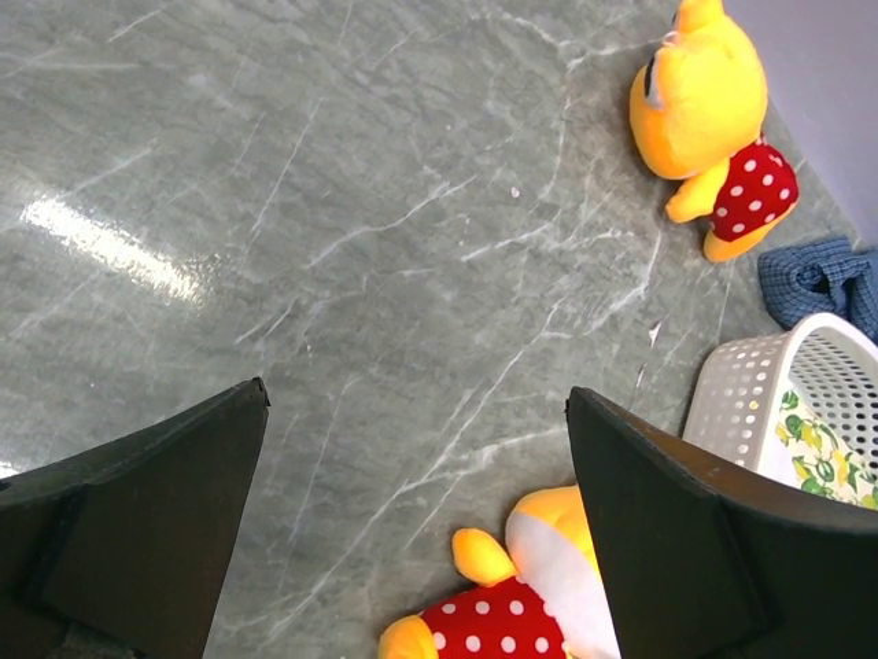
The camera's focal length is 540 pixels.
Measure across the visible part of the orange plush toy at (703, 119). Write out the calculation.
True size: about 18.7 cm
Endpoints: (673, 28), (747, 250)
Apparent size = sqrt((747 - 673)^2 + (250 - 28)^2) = 234 px
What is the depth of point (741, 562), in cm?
6.4
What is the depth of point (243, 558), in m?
0.281
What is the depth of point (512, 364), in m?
0.371
